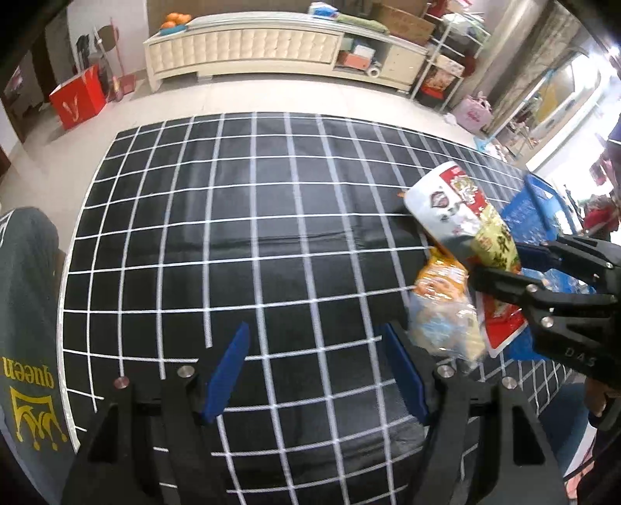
Question: Which has the larger depth value, pixel (167, 157) or pixel (429, 298)?
Answer: Between pixel (167, 157) and pixel (429, 298), the more distant from the lens is pixel (167, 157).

Question: What's the distance from my viewpoint to pixel (294, 418)? Report lengths in cm.
Answer: The picture puts pixel (294, 418) at a depth of 18.0 centimeters.

Question: I need to know which is nearer the camera, pixel (264, 401) or pixel (406, 387).
Answer: Of pixel (264, 401) and pixel (406, 387), the one in front from the camera's view is pixel (406, 387).

Question: How far is pixel (368, 393) from where the picture was taken? Report lengths in cm.
Answer: From where the picture was taken, pixel (368, 393) is about 20.0 centimeters away.

Question: how about pixel (386, 172), is it farther than 10 centimeters from the camera
Answer: yes

